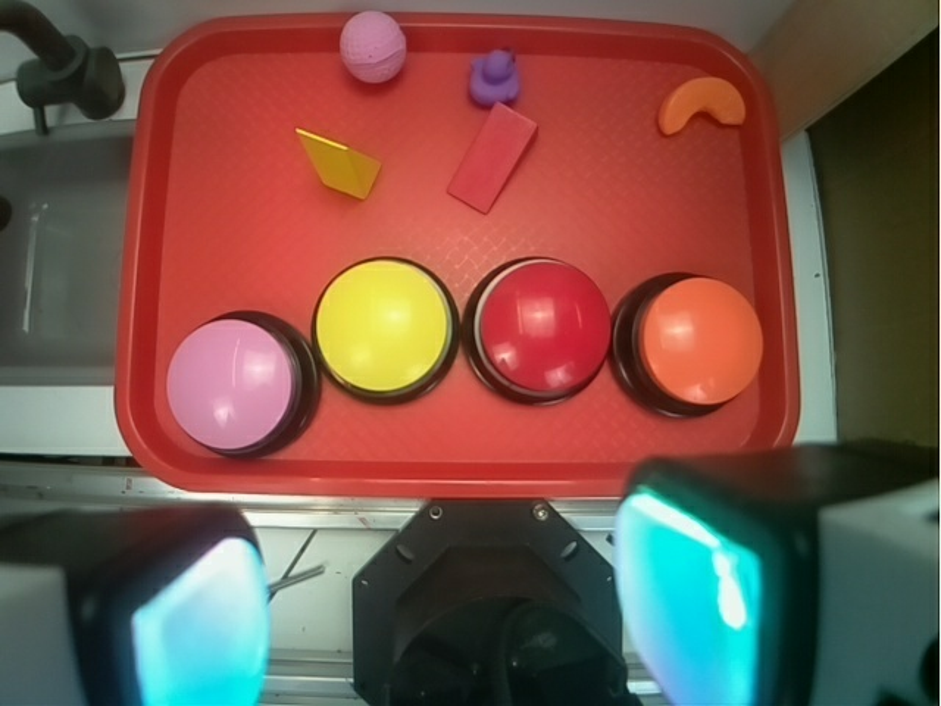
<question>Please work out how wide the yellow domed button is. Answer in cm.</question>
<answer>approx. 7.9 centimetres</answer>
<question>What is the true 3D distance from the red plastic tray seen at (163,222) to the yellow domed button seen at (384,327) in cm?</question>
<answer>approx. 16.4 centimetres</answer>
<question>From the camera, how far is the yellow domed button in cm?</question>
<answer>approx. 26.1 centimetres</answer>
